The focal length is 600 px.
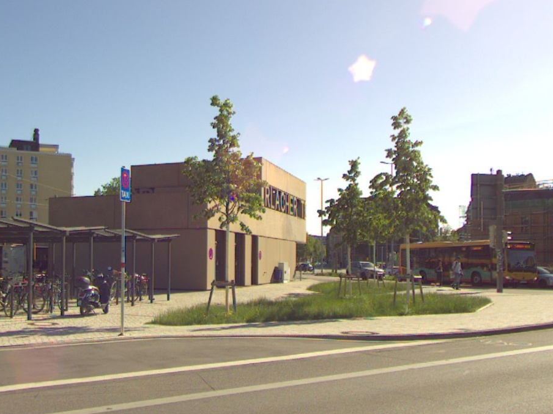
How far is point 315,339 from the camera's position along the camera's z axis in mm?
11118

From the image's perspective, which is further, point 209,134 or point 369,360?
point 209,134

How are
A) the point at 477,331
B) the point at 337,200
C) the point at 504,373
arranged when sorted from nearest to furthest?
the point at 504,373 → the point at 477,331 → the point at 337,200

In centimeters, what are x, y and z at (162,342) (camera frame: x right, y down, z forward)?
(-198, 226, 1019)

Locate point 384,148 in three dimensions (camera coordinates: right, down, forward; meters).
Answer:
(3.32, -1.75, 20.10)

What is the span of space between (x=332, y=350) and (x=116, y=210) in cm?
2166

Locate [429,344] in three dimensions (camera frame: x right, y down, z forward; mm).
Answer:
(2570, 2280, 10836)

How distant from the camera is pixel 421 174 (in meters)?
19.8

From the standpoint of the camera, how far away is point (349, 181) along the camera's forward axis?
84.7ft

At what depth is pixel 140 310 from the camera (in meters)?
17.7

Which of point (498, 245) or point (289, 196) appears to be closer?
point (498, 245)

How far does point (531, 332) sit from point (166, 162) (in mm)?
29207

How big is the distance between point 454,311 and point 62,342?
1110cm

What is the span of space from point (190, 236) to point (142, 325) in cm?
1549

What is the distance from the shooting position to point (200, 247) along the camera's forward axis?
28.3 meters

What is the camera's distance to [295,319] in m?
14.8

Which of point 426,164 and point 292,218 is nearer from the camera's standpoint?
point 426,164

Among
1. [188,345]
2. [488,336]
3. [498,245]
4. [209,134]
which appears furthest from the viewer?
[498,245]

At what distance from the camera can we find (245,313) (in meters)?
15.7

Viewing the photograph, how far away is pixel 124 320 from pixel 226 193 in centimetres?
410

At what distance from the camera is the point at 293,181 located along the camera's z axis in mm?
46706

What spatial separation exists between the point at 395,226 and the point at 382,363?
11122 mm

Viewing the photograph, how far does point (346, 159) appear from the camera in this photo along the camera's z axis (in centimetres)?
2614
